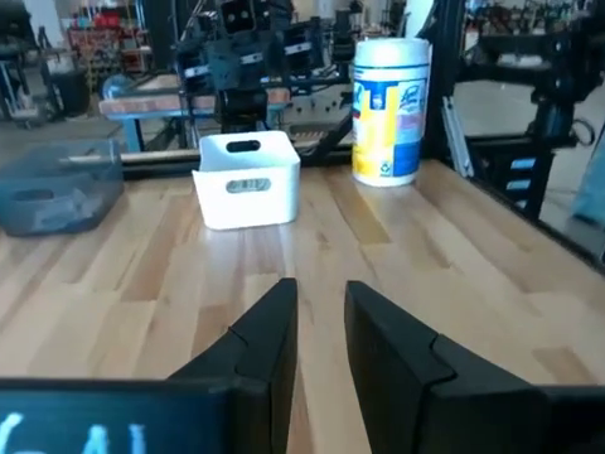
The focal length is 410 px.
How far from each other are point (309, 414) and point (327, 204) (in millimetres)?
365

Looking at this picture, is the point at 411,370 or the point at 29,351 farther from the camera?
the point at 29,351

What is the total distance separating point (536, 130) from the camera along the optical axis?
820 mm

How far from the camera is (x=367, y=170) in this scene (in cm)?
66.1

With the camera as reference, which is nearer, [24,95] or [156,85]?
[156,85]

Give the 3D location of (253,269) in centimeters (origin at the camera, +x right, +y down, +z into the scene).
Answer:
(-5.4, 4.7, 44.9)

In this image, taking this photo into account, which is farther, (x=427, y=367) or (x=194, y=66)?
(x=194, y=66)

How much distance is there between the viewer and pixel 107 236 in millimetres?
537

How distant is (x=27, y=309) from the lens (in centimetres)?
39.3

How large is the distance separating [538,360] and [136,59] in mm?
5041

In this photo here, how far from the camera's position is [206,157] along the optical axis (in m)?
0.653

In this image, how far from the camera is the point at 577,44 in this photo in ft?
2.284

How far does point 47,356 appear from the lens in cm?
33.4

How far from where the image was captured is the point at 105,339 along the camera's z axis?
0.352 meters

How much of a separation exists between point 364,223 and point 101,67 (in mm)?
4858

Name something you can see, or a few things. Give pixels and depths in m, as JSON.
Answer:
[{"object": "white bin", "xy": [247, 179], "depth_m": 0.509}]

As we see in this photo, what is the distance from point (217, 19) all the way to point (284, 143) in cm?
19.8

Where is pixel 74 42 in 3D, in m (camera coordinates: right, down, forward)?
(-2.449, -1.987, 4.305)
